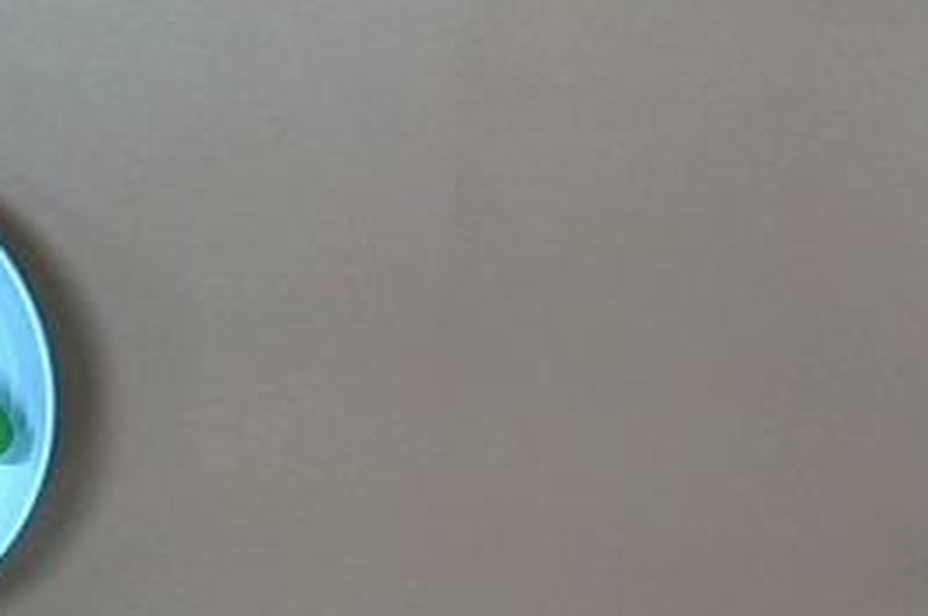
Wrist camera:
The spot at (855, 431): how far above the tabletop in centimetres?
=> 0.0 centimeters
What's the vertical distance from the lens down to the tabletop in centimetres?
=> 60.7 centimeters
